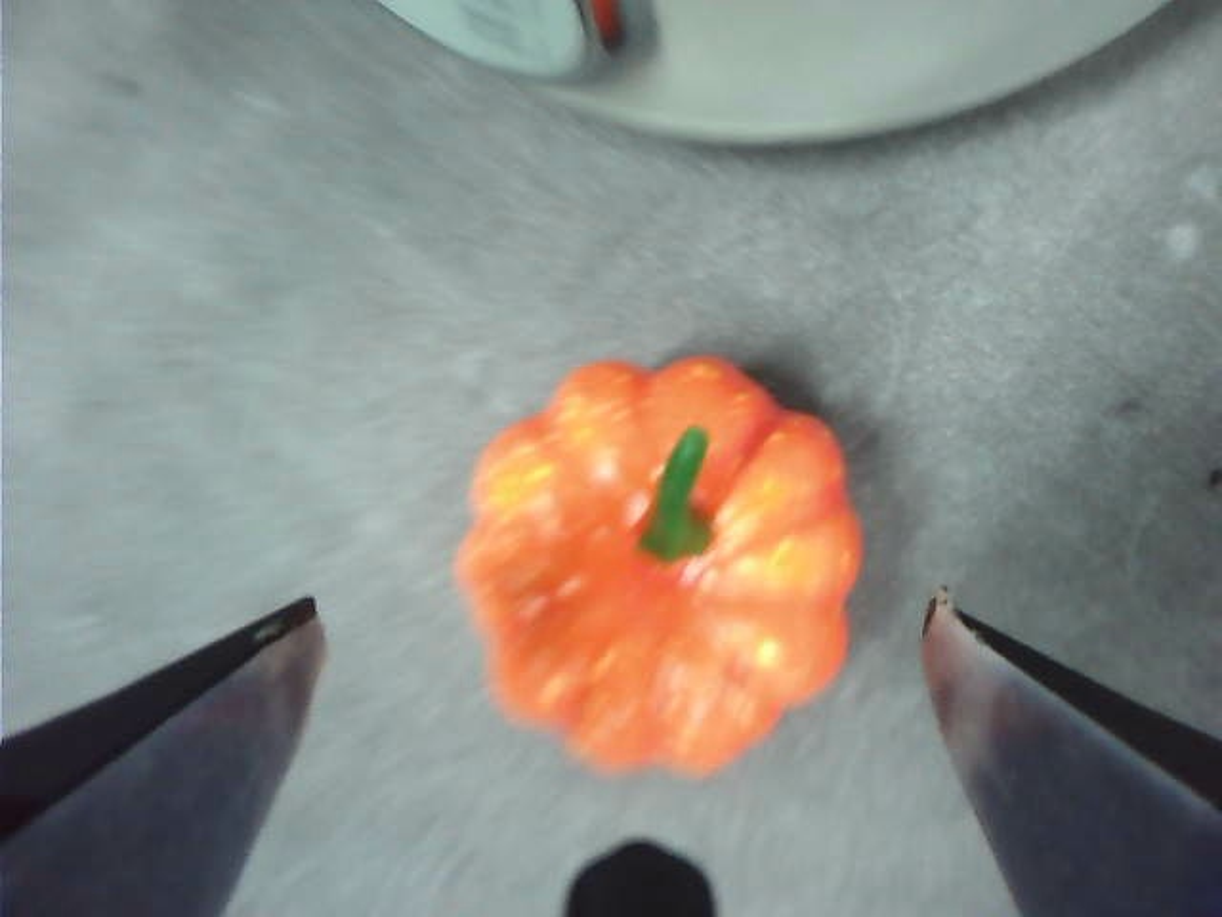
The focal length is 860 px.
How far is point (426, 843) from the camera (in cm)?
20.7
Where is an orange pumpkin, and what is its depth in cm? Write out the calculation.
Pixel: (659, 554)
Edge pixels: (457, 566), (858, 566)
Span in the image = 858 - 457 = 401 px
Physical span: about 7.8 cm
Distance = focal length * physical span / span in the image = 860 * 7.8 / 401 = 16.7 cm
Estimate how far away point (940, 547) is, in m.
0.201
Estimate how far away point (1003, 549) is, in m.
0.199
